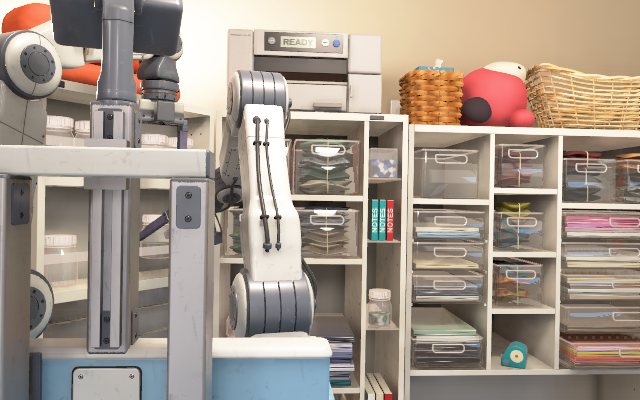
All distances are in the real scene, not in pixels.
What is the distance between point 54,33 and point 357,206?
2.974 feet

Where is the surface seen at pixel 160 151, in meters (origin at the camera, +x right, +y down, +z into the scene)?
(-0.164, -0.050, 0.581)

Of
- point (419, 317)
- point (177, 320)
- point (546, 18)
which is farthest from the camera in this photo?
point (546, 18)

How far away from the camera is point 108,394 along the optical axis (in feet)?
2.10

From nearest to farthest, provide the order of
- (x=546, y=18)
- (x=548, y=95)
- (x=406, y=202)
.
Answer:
(x=406, y=202) < (x=548, y=95) < (x=546, y=18)

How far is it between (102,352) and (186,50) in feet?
4.37

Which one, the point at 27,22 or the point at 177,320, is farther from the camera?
the point at 27,22

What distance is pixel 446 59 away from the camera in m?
1.86

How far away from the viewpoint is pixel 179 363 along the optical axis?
1.892 feet

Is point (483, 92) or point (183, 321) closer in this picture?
point (183, 321)

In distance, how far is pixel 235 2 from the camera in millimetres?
1804

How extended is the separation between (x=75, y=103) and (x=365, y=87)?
0.66 meters

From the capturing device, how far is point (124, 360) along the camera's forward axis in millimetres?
646

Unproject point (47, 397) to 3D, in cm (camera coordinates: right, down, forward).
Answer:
(-30.9, 22.4, 63.9)

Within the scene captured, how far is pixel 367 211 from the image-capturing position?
4.488 ft

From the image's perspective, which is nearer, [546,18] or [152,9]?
[152,9]

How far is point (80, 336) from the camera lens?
46.45 inches

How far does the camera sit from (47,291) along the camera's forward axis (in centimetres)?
77.9

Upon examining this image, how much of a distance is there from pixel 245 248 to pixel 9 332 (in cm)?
30.9

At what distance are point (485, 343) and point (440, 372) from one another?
136mm

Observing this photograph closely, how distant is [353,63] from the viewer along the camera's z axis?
4.532 ft

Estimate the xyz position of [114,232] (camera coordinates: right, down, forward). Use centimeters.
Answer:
(-23.1, 3.6, 63.3)

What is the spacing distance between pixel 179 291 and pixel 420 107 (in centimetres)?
100.3
